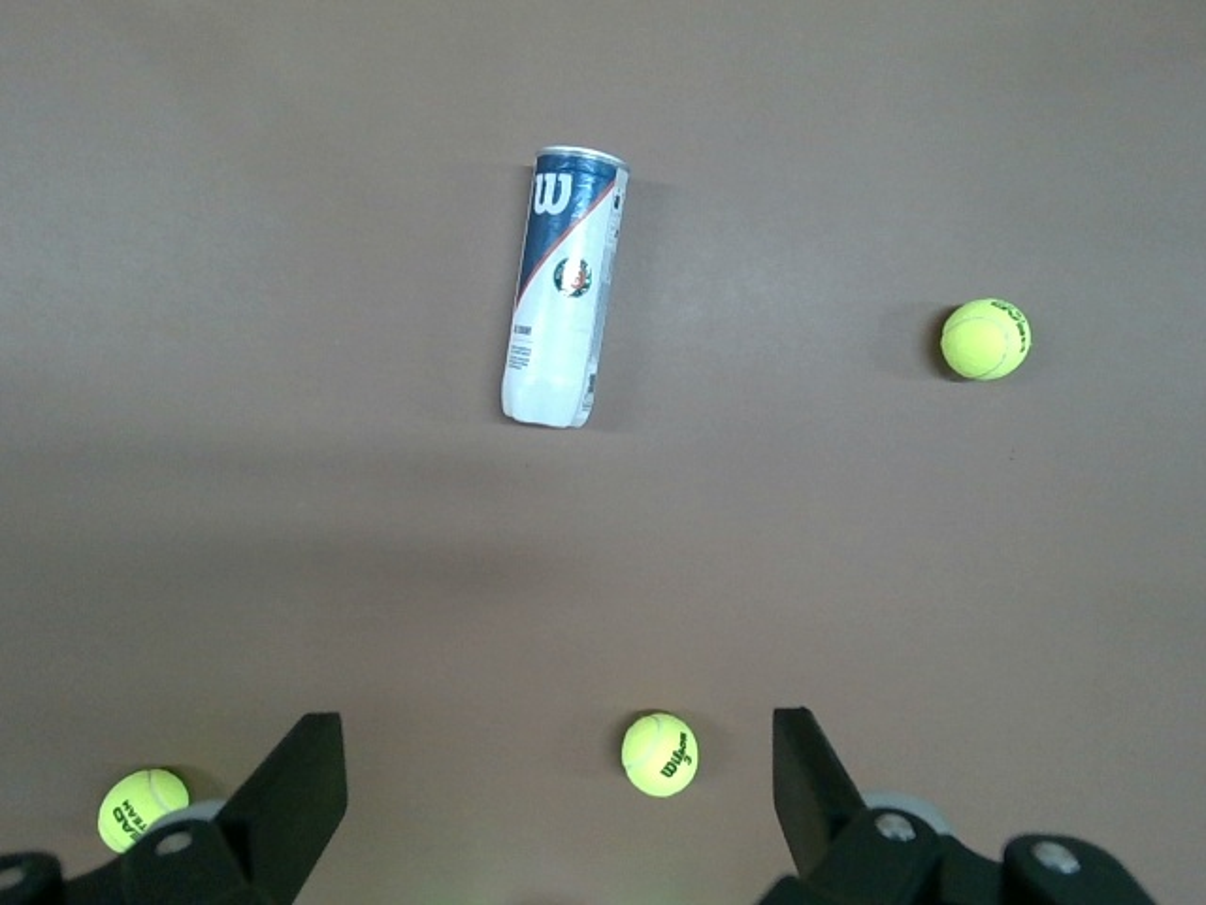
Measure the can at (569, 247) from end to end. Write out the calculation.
Actual size ≈ 20.9 cm
Edges: (543, 425), (584, 149)
Apparent size = √((584 − 543)² + (425 − 149)²) = 279 px
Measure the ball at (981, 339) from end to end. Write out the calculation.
Actual size ≈ 6.7 cm
Edges: (941, 339), (1029, 339)
Apparent size = 1029 − 941 = 88 px
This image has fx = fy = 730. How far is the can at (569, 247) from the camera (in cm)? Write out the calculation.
Depth = focal length × actual size / apparent size = 730 × 20.9 / 279 = 54.7 cm
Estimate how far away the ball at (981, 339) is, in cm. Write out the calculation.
Depth = focal length × actual size / apparent size = 730 × 6.7 / 88 = 55.6 cm
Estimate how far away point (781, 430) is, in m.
0.641
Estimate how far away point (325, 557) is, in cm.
64.8
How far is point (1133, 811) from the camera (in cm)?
70.1
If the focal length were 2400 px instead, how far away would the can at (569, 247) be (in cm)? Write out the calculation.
Depth = focal length × actual size / apparent size = 2400 × 20.9 / 279 = 179.8 cm
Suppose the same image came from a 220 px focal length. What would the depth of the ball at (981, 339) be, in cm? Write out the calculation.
Depth = focal length × actual size / apparent size = 220 × 6.7 / 88 = 16.8 cm
